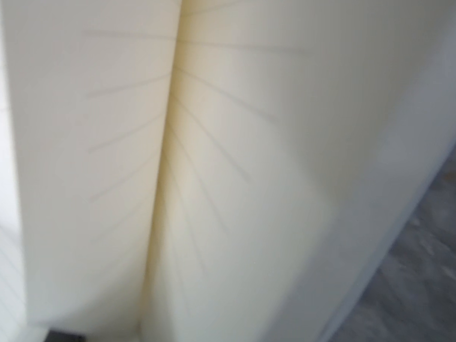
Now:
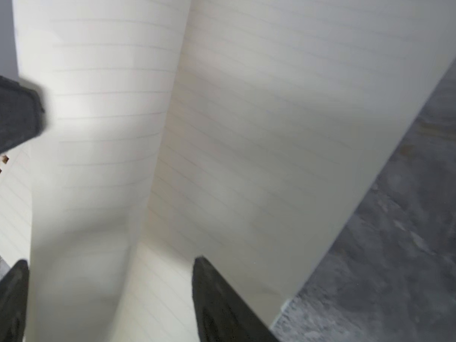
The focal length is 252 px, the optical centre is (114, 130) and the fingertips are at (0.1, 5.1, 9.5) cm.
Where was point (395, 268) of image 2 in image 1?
[446, 329]
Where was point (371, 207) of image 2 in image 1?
[412, 248]
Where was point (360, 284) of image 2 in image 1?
out of view
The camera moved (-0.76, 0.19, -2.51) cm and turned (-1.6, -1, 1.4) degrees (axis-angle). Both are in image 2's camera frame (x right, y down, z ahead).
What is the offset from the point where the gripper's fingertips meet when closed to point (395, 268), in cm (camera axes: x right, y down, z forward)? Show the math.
Same point in image 1: (446, 329)
Lens distortion: small
Corrected for the turn = (446, 329) rotated by (1.6, 1, -1.4) degrees = (456, 314)
Parallax in x = 456 − 395 = 61 px
Pixels from centre = 456 − 114 = 342 px
Depth = (focal length × move right − pixels from centre × move ahead) / parallax = (252 × (-0.76) − 342 × (-2.51)) / 61 = (-191.52 − (-858.42)) / 61 = 666.9 / 61 = 10.9 cm
Right of the camera ≈ 12.2 cm
Down from the camera ≈ 5.6 cm
Offset = (right, down, depth) − fingertips = (12.2, 5.6, 10.9) − (0.1, 5.1, 9.5) = (12.1, 0.5, 1.4) cm
Would closing now pinch that exact spot? no
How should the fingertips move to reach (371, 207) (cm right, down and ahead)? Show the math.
Same point in image 1: (412, 248)
Lens distortion: small
Corrected for the turn = (412, 248) rotated by (1.6, 1, -1.4) degrees = (422, 235)
Parallax in x = 422 − 371 = 51 px
Pixels from centre = 422 − 114 = 308 px
Depth = (focal length × move right − pixels from centre × move ahead) / parallax = (252 × (-0.76) − 308 × (-2.51)) / 51 = (-191.52 − (-773.08)) / 51 = 581.56 / 51 = 11.4 cm
Right of the camera ≈ 11.7 cm
Down from the camera ≈ 3.3 cm
Offset = (right, down, depth) − fingertips = (11.7, 3.3, 11.4) − (0.1, 5.1, 9.5) = (11.6, -1.8, 1.9) cm
Would closing now pinch that exact spot? no
